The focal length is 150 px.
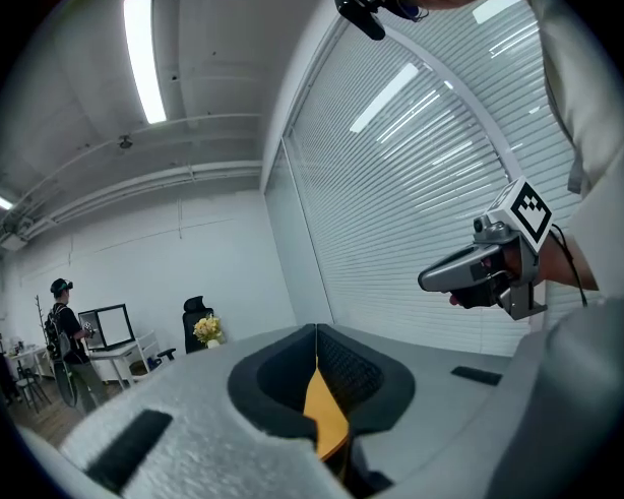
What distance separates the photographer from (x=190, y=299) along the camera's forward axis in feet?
5.15

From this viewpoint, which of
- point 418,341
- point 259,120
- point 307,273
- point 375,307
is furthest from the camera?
point 259,120

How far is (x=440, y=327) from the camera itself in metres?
0.43

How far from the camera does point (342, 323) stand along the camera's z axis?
40.12 inches

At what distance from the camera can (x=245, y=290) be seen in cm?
212.4

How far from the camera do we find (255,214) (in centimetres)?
240.0

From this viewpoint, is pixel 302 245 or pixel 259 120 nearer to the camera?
pixel 302 245

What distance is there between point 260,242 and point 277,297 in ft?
2.94

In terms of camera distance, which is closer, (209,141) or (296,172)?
(296,172)

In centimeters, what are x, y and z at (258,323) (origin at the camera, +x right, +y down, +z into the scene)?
(-80.7, 112.2, 210.9)

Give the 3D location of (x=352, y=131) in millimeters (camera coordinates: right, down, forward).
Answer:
(196, -582, 630)

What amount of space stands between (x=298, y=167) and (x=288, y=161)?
162mm

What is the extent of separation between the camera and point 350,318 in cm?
93.6

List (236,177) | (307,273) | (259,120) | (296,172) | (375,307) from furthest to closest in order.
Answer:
(236,177) → (259,120) → (307,273) → (296,172) → (375,307)

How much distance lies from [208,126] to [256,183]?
1.26 metres

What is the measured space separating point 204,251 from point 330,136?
2204mm

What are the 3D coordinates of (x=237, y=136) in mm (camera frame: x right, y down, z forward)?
(-1169, -1763, 1933)

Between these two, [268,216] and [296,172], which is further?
[268,216]

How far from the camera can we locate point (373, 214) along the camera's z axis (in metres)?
0.65

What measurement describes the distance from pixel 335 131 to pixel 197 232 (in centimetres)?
229.2

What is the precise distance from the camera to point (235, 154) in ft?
7.47

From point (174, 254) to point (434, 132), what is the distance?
285.3 centimetres

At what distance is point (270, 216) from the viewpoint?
2.17 metres
